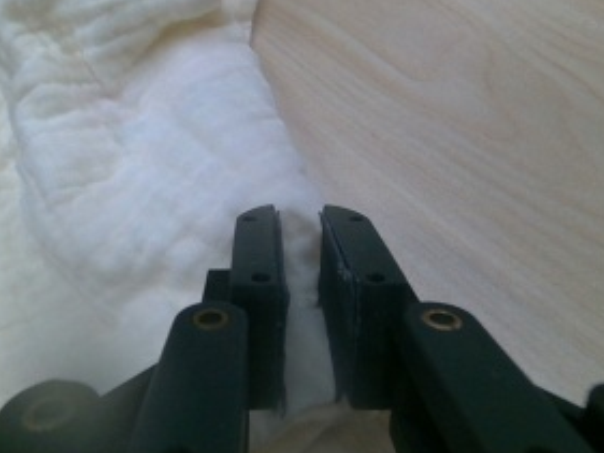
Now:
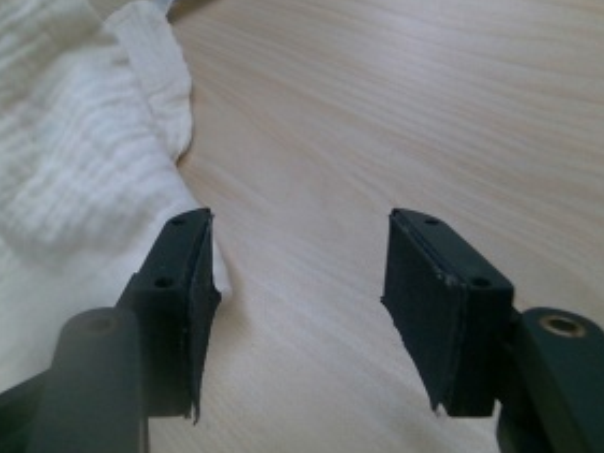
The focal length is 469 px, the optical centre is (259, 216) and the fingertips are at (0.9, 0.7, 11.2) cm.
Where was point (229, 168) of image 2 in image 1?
[342, 22]
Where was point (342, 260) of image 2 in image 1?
[519, 171]
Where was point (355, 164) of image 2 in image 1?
[537, 35]
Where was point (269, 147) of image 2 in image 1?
out of view
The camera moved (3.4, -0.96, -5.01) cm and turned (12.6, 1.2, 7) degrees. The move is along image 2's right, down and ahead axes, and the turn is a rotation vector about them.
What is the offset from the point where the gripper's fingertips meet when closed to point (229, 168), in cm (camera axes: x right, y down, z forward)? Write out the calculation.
Match in image 1: (342, 22)
Lens distortion: small
Without the rotation = (342, 22) rotated by (-12.6, -1.2, -7) degrees = (310, 127)
Disparity in x = 310 − 229 = 81 px
Pixels from centre = 310 − 259 = 51 px
Depth = (focal length × move right − pixels from centre × move ahead) / disparity = (469 × 3.4 − 51 × (-5.01)) / 81 = (1594.6 − (-255.51)) / 81 = 1850.11 / 81 = 22.8 cm
Right of the camera = (x − centre x) × depth / focal length = (229 − 259) × 22.8 / 469 = -1.5 cm
Down from the camera = (y − centre y) × depth / focal length = (168 − 216) × 22.8 / 469 = -2.3 cm
From the fingertips = (right, down, depth) − fingertips = (-1.5, -2.3, 22.8) − (0.9, 0.7, 11.2) = (-2.4, -3.0, 11.6) cm
Between the fingers? no
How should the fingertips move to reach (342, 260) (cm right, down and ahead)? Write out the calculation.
Match in image 1: (519, 171)
Lens distortion: small
Without the rotation = (519, 171) rotated by (-12.6, -1.2, -7) degrees = (504, 244)
Disparity in x = 504 − 342 = 162 px
Pixels from centre = 504 − 259 = 245 px
Depth = (focal length × move right − pixels from centre × move ahead) / disparity = (469 × 3.4 − 245 × (-5.01)) / 162 = (1594.6 − (-1227.45)) / 162 = 2822.05 / 162 = 17.4 cm
Right of the camera = (x − centre x) × depth / focal length = (342 − 259) × 17.4 / 469 = 3.1 cm
Down from the camera = (y − centre y) × depth / focal length = (260 − 216) × 17.4 / 469 = 1.6 cm
From the fingertips = (right, down, depth) − fingertips = (3.1, 1.6, 17.4) − (0.9, 0.7, 11.2) = (2.2, 0.9, 6.2) cm
Between the fingers? no
